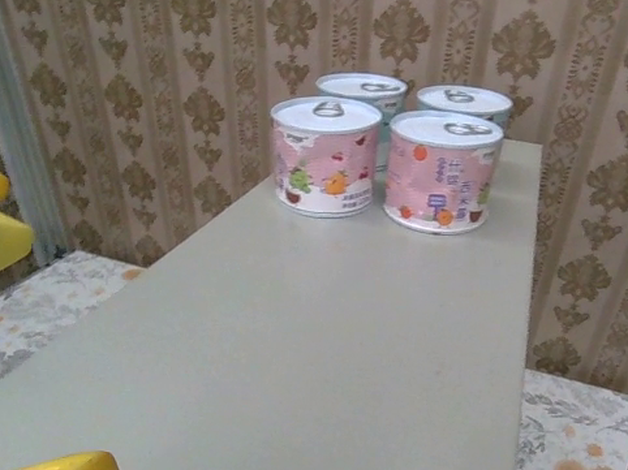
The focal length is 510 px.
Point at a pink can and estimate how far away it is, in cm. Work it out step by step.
Pixel: (322, 136)
Endpoints: (275, 157), (375, 157)
Size in pixels = 375 - 275 = 100 px
Actual size ≈ 6.8 cm
Depth = focal length · actual size / size in pixels = 510 · 6.8 / 100 = 34.7 cm
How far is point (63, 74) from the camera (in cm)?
78.1
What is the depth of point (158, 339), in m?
0.236
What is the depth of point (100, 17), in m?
0.711
